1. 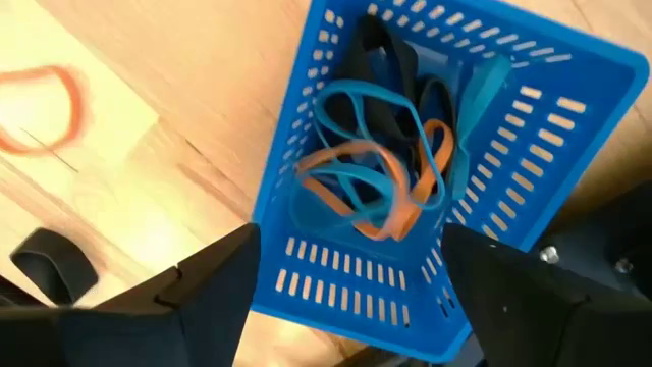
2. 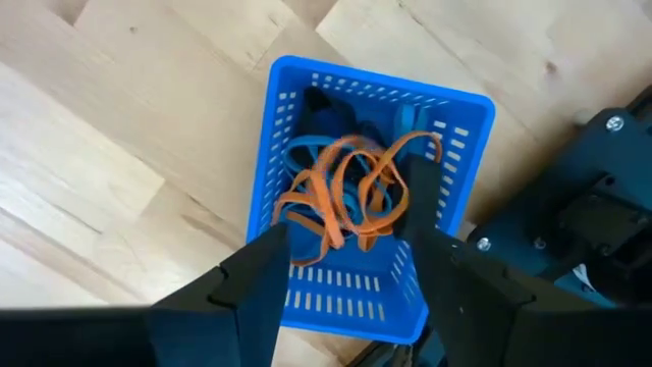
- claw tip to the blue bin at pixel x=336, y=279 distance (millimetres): 142
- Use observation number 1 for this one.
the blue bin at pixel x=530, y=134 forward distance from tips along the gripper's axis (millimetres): 49
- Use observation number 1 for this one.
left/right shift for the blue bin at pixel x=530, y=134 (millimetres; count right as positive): 81
